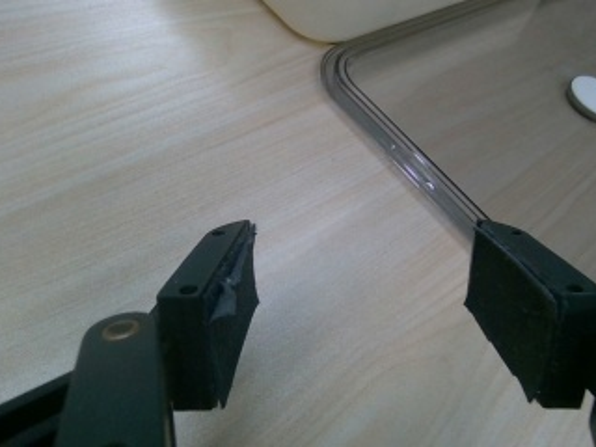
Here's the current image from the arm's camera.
1. Which is closest to the camera between the point at [583, 215] and the point at [516, 36]?
[A] the point at [516, 36] [B] the point at [583, 215]
[B] the point at [583, 215]
2. As seen in the photo, which lies farther from the camera: the point at [248, 88] or the point at [211, 183]?
[A] the point at [211, 183] [B] the point at [248, 88]
[B] the point at [248, 88]
3. How much further from the lens than the point at [54, 393] is the point at [492, 67]?
[A] 170 millimetres [B] 241 millimetres
[A] 170 millimetres
4. Can you tell how far the point at [474, 34] is from the camera?
[A] 55 millimetres [B] 250 millimetres [C] 117 millimetres [D] 26 millimetres
[B] 250 millimetres
5. how far the point at [474, 34] from the point at [492, 67]
[A] 10 millimetres [B] 17 millimetres [C] 31 millimetres
[C] 31 millimetres
